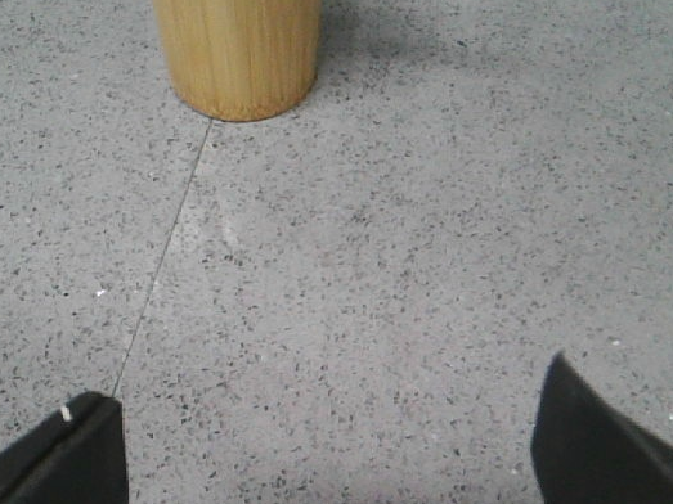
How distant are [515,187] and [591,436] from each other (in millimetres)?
232

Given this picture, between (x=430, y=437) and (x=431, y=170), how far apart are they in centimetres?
13.3

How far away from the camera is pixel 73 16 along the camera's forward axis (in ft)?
1.185

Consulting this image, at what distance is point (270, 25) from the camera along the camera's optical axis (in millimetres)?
280

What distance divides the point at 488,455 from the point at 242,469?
9.4cm

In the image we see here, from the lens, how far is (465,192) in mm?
310

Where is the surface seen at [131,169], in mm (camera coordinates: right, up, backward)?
(-100, 41, -308)

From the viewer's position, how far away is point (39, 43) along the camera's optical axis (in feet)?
1.145

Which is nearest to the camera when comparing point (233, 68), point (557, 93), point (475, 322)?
point (475, 322)

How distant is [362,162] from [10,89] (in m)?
0.189

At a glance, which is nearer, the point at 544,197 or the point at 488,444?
the point at 488,444

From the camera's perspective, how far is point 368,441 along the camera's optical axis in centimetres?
24.5

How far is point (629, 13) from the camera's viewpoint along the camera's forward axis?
1.262 feet

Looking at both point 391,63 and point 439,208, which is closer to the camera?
point 439,208

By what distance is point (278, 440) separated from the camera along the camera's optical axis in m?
0.244

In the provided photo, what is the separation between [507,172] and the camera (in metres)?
0.318

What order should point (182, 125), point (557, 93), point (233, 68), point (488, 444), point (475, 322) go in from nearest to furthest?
point (488, 444), point (475, 322), point (233, 68), point (182, 125), point (557, 93)

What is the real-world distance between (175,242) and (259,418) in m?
0.092

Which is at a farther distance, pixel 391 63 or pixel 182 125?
pixel 391 63

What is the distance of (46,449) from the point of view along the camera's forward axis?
89mm

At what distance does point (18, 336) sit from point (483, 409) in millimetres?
193

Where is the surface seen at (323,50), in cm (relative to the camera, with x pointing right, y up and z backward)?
(-0.7, 11.3, -35.7)

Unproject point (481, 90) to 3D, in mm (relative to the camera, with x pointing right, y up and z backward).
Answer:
(78, 87, -347)
